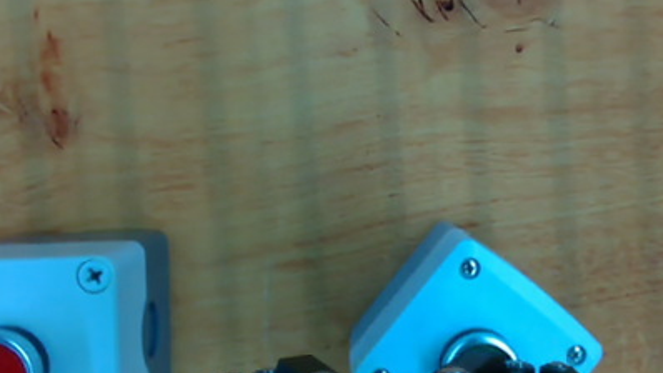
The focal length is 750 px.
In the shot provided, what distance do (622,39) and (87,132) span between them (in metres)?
0.252

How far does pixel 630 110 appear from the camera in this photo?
13.74 inches

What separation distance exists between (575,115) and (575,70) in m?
0.021

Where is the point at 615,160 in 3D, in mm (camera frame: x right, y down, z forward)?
(136, -12, 350)

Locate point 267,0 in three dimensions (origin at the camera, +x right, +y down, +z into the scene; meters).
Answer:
(-0.029, -0.086, 0.349)

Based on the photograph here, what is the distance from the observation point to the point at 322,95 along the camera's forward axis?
1.151 ft

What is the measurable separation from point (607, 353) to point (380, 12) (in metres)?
0.196

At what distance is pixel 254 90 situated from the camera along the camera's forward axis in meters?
0.351

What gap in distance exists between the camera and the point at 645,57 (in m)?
0.347

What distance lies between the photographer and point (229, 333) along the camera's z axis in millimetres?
357

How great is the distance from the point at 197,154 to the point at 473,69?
0.442 feet

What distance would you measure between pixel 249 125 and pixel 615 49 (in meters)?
0.177

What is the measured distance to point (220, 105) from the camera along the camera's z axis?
352 mm

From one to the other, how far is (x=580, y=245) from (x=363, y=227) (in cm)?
10.4

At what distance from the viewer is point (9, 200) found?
35.5cm

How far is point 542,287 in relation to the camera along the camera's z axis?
35.4 cm

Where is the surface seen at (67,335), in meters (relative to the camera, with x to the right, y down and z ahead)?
(-0.091, 0.052, 0.272)

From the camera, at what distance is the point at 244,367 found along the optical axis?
0.358 metres
